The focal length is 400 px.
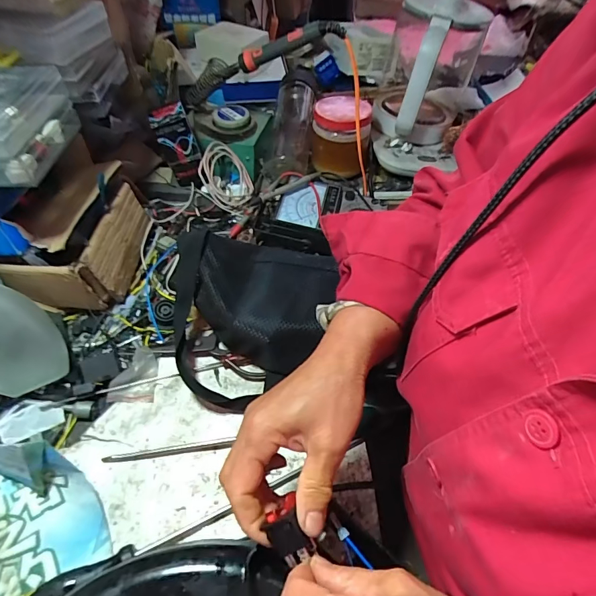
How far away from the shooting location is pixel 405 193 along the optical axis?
2.168 feet

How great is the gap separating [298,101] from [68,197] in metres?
0.405

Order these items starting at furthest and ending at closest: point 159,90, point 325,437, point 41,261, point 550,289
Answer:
point 159,90 > point 41,261 > point 325,437 > point 550,289

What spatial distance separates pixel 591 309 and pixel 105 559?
1.408ft

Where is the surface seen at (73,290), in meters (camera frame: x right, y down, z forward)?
(-0.258, -0.009, 0.463)

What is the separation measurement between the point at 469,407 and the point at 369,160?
53.9 centimetres

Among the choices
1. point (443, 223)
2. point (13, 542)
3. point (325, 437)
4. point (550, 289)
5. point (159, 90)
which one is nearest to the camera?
point (550, 289)

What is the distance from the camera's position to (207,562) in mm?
289

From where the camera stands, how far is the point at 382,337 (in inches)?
11.96

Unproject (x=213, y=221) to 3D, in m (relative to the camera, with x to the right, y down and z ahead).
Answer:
(-0.127, -0.115, 0.604)

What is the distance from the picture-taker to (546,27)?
200.9cm

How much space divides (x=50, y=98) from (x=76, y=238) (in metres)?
0.147

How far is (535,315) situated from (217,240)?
0.350 metres

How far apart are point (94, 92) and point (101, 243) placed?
0.520ft

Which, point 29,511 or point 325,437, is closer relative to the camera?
point 325,437

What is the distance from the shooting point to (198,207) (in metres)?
0.595

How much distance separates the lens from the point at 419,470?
29.8 cm

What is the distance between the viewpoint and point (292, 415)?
0.267 metres

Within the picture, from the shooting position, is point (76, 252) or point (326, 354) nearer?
point (326, 354)

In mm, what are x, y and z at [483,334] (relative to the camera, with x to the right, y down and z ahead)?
(105, 21, 227)

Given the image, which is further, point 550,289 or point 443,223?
point 443,223

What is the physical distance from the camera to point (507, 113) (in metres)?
0.277

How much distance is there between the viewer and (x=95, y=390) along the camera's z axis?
44.1cm
